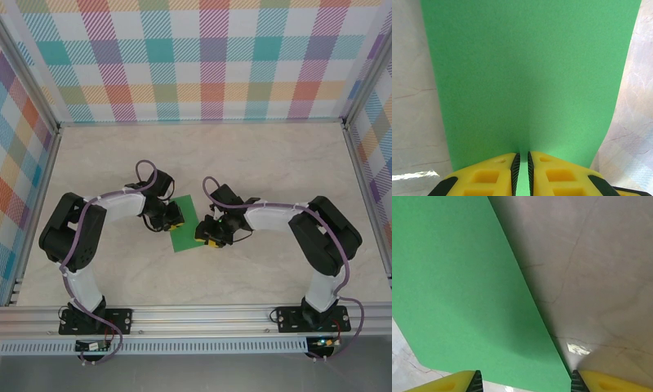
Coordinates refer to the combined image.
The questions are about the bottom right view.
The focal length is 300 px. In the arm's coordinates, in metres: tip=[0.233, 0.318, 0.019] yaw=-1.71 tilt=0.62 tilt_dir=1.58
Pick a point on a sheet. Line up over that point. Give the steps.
Sheet: at (433, 240)
Where the gripper would land: (543, 365)
Offset right in the picture ≈ -0.044 m
Offset up in the picture ≈ 0.034 m
Picture right, in the arm's axes = (cos(yaw), sin(yaw)) = (cos(-1.71), sin(-1.71)) = (-0.139, -0.990)
Picture up, in the arm's axes = (-sin(yaw), cos(yaw)) = (0.990, -0.139)
Move = offset right * picture right + offset up * picture up = -0.044 * (-0.139, -0.990) + 0.034 * (0.990, -0.139) = (0.040, 0.039) m
New position = tip + move = (0.233, 0.318) + (0.040, 0.039) = (0.273, 0.357) m
Distance to move = sqrt(0.040^2 + 0.039^2) = 0.056 m
Lined up already (within 0.02 m)? 0.056 >= 0.02, so no
